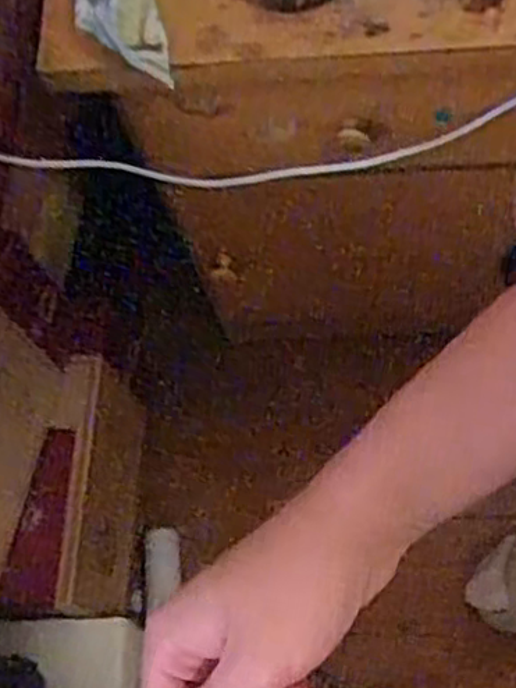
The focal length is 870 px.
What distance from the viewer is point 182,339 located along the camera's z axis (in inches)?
34.64

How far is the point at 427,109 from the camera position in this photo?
2.132ft

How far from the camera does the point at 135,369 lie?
34.79 inches

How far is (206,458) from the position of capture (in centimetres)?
93.8

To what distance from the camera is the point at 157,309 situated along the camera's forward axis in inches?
33.82

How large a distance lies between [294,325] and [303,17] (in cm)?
32.7

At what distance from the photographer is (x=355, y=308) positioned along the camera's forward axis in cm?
88.2

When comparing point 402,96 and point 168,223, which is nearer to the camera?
point 402,96

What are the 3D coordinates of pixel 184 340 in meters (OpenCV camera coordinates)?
(-0.070, 0.000, 0.882)

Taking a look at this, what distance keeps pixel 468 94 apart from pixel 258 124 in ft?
0.50

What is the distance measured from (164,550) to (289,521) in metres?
0.64

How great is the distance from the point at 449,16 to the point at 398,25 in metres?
0.03

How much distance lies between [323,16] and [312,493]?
39.5 centimetres

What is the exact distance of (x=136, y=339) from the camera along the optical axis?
0.87 metres

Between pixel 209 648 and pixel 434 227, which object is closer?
pixel 209 648

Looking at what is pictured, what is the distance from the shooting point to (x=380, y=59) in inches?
24.00

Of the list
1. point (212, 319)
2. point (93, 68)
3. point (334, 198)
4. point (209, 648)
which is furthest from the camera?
point (212, 319)

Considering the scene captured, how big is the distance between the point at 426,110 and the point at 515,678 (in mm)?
533

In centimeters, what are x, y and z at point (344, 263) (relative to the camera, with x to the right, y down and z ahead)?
(8.3, -7.2, 84.8)

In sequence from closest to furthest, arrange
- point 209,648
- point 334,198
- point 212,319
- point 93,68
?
point 209,648 < point 93,68 < point 334,198 < point 212,319

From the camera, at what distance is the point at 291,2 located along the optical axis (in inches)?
24.93

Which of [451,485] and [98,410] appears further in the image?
[98,410]

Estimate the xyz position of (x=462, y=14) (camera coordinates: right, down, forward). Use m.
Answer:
(0.135, -0.208, 0.601)
